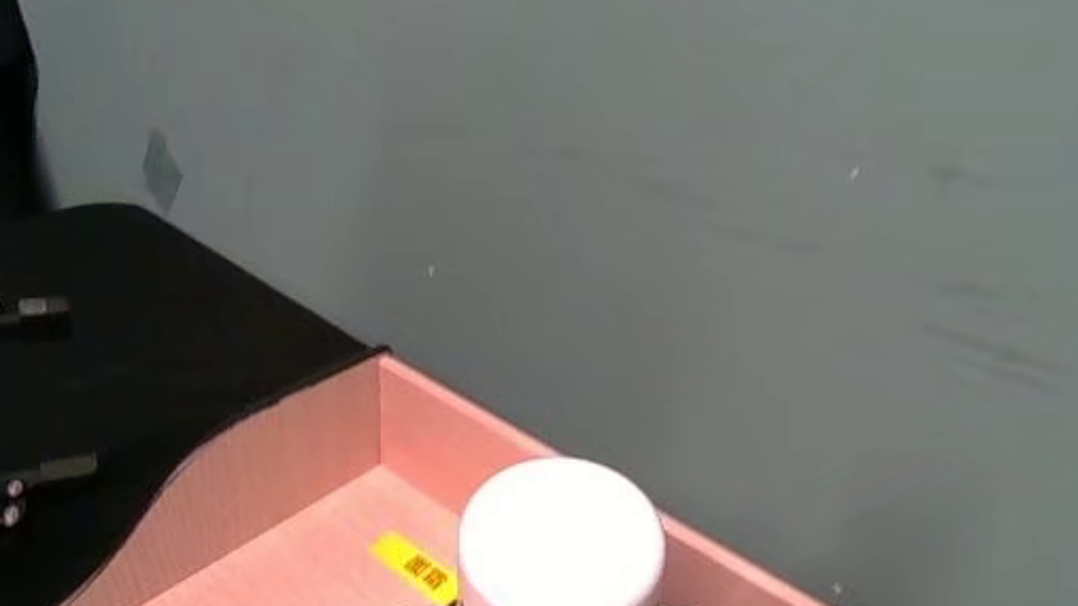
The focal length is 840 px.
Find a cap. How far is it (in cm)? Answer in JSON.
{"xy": [562, 536], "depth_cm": 13.2}
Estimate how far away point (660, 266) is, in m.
0.407
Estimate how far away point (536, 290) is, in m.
0.471
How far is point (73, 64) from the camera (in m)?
0.759
